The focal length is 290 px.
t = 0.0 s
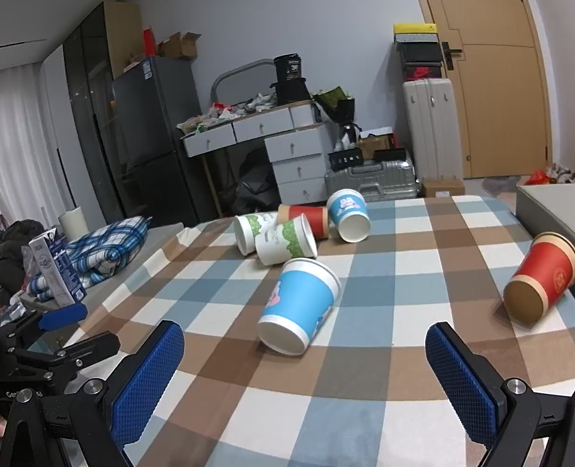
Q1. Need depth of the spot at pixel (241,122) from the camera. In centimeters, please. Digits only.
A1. 171

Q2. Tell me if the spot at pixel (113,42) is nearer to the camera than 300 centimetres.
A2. yes

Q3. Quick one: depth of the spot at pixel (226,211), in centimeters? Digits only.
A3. 216

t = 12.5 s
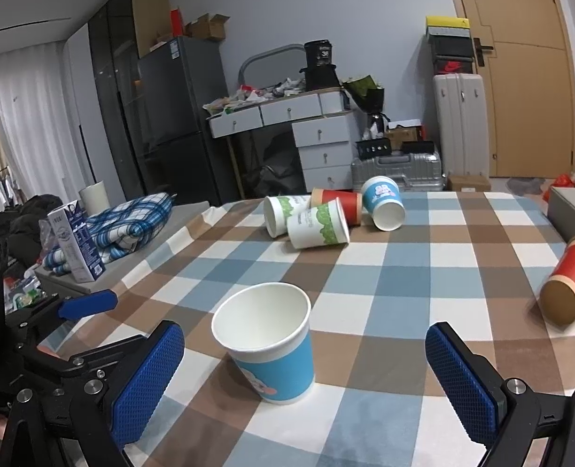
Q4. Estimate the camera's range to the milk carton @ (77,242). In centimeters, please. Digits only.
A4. 37

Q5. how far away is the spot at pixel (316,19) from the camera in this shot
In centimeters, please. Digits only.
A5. 168

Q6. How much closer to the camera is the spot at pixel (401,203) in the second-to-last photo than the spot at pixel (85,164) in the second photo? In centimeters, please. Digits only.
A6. 194

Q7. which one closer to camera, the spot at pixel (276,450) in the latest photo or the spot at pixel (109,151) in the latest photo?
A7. spot at pixel (276,450) in the latest photo

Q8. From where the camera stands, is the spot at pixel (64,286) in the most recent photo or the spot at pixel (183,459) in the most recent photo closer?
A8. spot at pixel (183,459) in the most recent photo

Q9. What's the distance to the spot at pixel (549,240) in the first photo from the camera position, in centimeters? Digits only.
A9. 21

